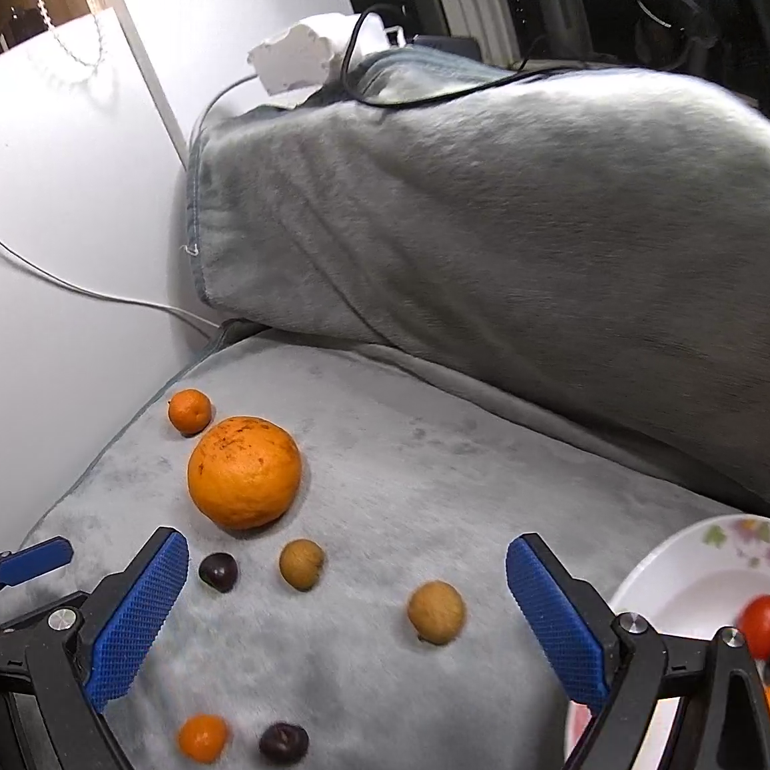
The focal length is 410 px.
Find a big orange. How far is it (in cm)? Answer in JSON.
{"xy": [244, 471], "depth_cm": 22.2}
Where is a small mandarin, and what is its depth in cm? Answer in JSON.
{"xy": [190, 411], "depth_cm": 31.6}
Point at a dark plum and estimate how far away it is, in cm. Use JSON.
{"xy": [218, 571], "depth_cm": 21.9}
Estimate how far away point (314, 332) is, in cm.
33.9
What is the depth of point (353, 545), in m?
0.222
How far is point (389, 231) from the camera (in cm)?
21.3
